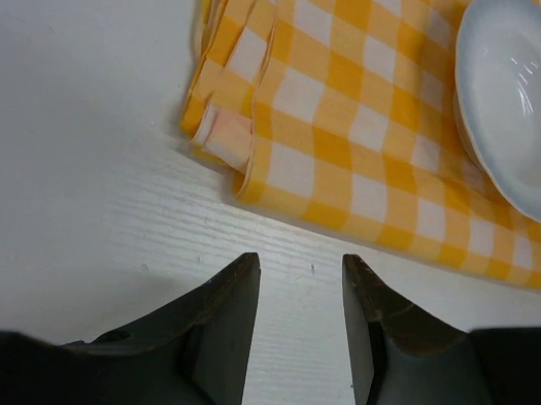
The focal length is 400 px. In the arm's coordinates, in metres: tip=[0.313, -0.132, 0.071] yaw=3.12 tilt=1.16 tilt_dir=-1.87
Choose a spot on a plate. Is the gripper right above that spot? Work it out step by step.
Plate: pixel (521, 104)
Spot straight below the gripper: (241, 272)
Offset right in the image ~ 0.243 m
Offset up in the image ~ 0.149 m
Image right, in the arm's axes = (cos(yaw), sin(yaw)) = (cos(3.12), sin(3.12)) = (-1.000, 0.022)
Image up, in the arm's axes = (-sin(yaw), cos(yaw)) = (-0.022, -1.000)
Move = offset right * image right + offset up * image up = 0.243 * (-1.000, 0.022) + 0.149 * (-0.022, -1.000) = (-0.246, -0.144) m
New position = tip + move = (0.313, -0.132) + (-0.246, -0.144) = (0.067, -0.276) m
Distance to move = sqrt((-0.246)**2 + (-0.144)**2) = 0.285 m
Lined up (within 0.02 m)? 0.285 >= 0.02, so no
